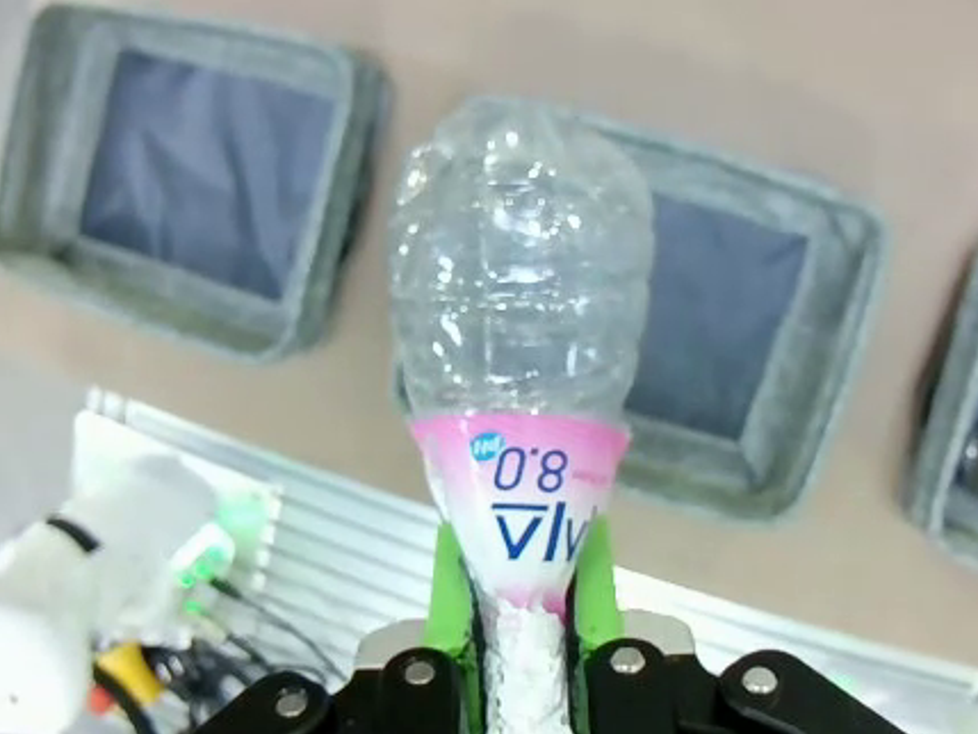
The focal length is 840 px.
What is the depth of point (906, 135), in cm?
52.8
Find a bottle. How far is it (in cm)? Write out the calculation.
Position in the image: (523, 217)
Edges: (486, 593), (534, 108)
Size in the image = sqrt((534 - 486)^2 + (593 - 108)^2) = 487 px
Real size: about 7.8 cm
Distance from the camera = focal length * real size / size in the image = 840 * 7.8 / 487 = 13.5 cm
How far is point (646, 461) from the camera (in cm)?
59.0
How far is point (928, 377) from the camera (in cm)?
55.5
